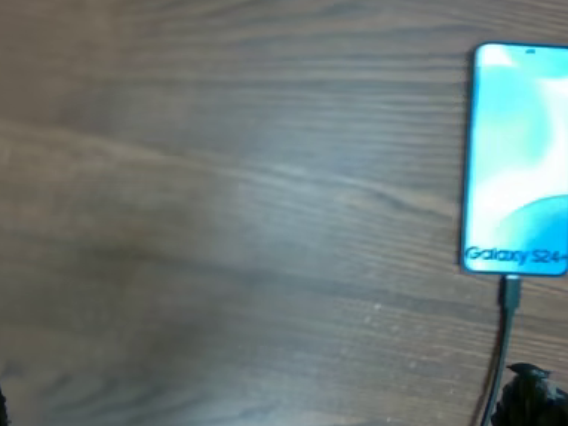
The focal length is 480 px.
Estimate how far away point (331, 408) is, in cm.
33.5
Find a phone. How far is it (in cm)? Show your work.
Location: (527, 76)
Endpoints: (514, 273), (530, 45)
Apparent size = sqrt((530 - 514)^2 + (273 - 45)^2) = 229 px
Physical size: about 15.5 cm
Distance = focal length * physical size / apparent size = 480 * 15.5 / 229 = 32.5 cm
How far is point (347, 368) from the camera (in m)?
0.34
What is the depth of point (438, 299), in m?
0.34
